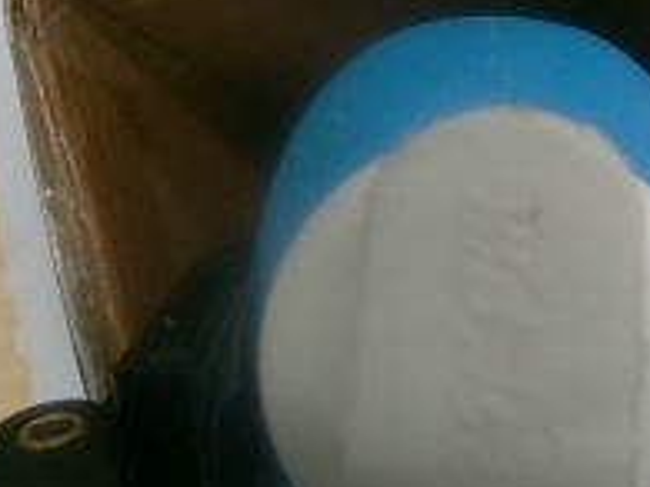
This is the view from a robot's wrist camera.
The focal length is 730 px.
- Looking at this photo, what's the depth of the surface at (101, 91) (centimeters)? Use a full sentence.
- The range from the camera to the surface at (101, 91) is 11.9 cm.
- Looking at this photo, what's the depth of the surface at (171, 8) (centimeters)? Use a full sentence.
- The range from the camera to the surface at (171, 8) is 12.5 cm.
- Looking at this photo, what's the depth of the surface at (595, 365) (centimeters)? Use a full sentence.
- The range from the camera to the surface at (595, 365) is 6.5 cm.
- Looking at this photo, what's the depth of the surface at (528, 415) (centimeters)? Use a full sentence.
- The range from the camera to the surface at (528, 415) is 6.6 cm.
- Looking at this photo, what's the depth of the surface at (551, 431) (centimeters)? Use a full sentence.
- The range from the camera to the surface at (551, 431) is 6.5 cm.
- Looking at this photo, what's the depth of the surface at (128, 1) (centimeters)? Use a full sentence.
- The range from the camera to the surface at (128, 1) is 12.0 cm.
